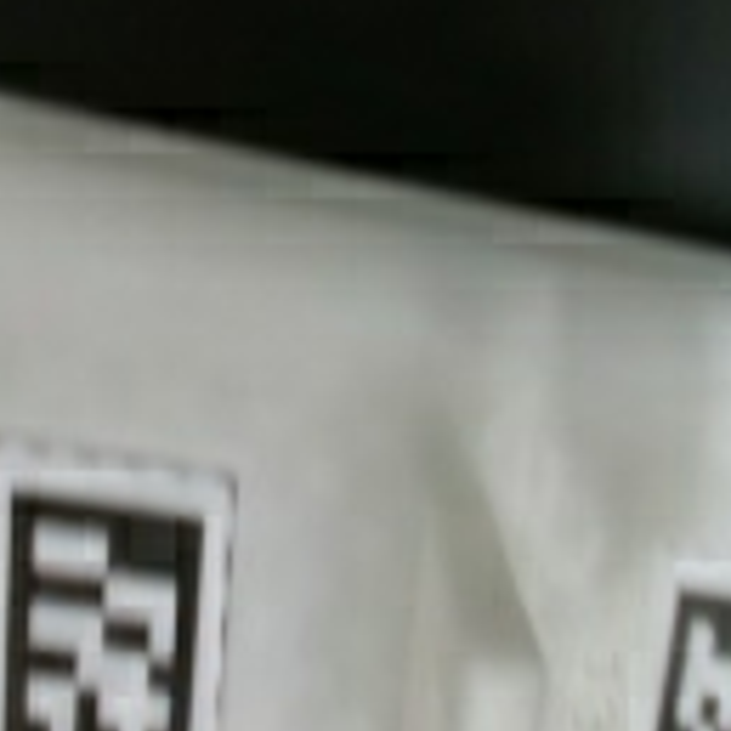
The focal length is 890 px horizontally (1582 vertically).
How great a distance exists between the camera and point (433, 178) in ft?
0.354

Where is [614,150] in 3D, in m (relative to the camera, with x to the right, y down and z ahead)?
(0.030, -0.015, 0.111)

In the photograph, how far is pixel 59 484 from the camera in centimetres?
9.0

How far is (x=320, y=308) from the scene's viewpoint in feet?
0.293

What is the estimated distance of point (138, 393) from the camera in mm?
89

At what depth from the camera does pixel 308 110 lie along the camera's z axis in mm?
104

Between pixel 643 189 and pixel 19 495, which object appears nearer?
pixel 19 495

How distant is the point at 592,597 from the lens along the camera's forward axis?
100 mm

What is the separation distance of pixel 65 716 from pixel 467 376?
0.047 meters

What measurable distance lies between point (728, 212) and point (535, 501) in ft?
0.124

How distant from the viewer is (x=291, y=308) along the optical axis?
0.089 m

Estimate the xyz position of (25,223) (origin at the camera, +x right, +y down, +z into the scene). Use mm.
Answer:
(-32, -8, 84)

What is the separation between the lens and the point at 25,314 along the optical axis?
0.280ft

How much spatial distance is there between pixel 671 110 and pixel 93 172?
6.9cm

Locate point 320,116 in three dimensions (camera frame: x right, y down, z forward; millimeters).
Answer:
(-5, -17, 105)

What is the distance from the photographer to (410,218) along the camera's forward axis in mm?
93

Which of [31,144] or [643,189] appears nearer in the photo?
[31,144]

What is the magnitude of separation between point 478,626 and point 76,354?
0.042m

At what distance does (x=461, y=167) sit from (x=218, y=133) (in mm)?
29

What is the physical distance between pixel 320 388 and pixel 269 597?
0.047 feet
